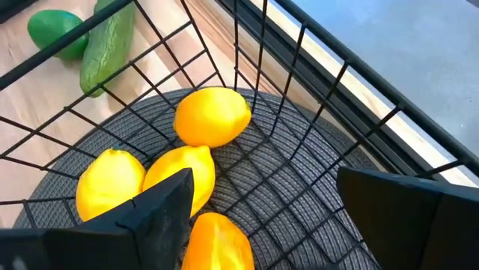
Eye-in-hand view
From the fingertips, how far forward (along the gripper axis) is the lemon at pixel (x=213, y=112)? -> The fingertips would draw level with the lemon at pixel (x=213, y=112) after a forward move of 95 millimetres.
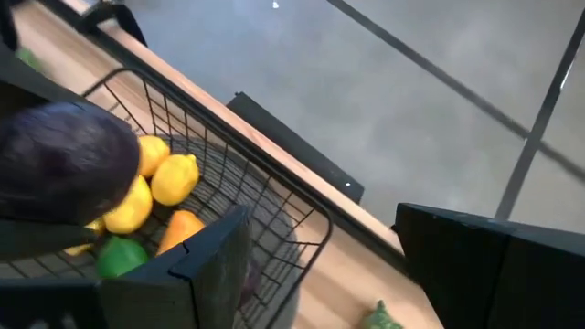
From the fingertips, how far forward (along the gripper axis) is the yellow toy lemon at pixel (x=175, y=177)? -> The fingertips would draw level with the yellow toy lemon at pixel (x=175, y=177) after a forward move of 236 millimetres.
